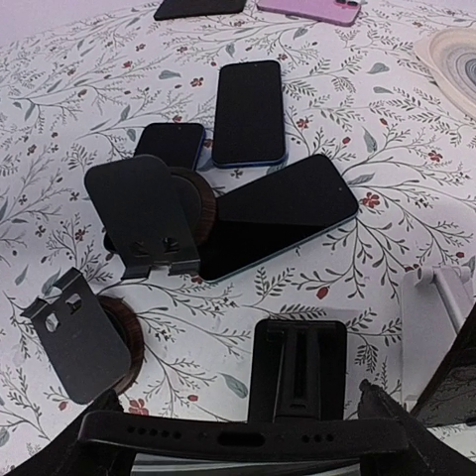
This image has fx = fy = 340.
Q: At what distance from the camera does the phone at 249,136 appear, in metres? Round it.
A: 0.32m.
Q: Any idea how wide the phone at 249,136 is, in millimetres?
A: 69mm.
